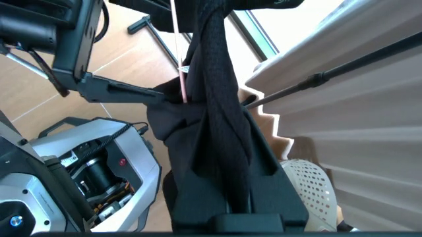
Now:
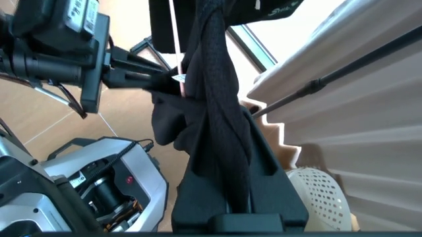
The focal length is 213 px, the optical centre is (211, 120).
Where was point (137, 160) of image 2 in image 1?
[131, 143]
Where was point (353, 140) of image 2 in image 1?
[347, 136]
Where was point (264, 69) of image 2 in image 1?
[265, 58]
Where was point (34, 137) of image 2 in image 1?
[25, 113]
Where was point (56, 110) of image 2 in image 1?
[47, 87]
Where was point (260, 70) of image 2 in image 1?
[261, 59]
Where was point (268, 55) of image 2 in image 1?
[269, 44]
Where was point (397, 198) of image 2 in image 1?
[383, 194]
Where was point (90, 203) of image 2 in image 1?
[82, 182]
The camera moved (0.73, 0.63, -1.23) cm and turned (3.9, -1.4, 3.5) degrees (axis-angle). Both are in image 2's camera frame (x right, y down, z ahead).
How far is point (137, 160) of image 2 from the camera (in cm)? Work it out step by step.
Match in image 1: (131, 143)
Lens distortion: small
With the camera's turn undone = (131, 143) rotated by (-3.9, 1.4, -3.5) degrees = (138, 162)
Parallax in y = 162 - 160 = 2 px, too small to triangulate
Depth by eye: about 97.6 cm
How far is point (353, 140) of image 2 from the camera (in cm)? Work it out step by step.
Match in image 1: (347, 136)
Lens distortion: small
With the camera's turn undone = (347, 136) rotated by (-3.9, 1.4, -3.5) degrees = (357, 142)
Parallax in x = 357 - 353 = 4 px, too small to triangulate
Depth by eye: about 84.2 cm
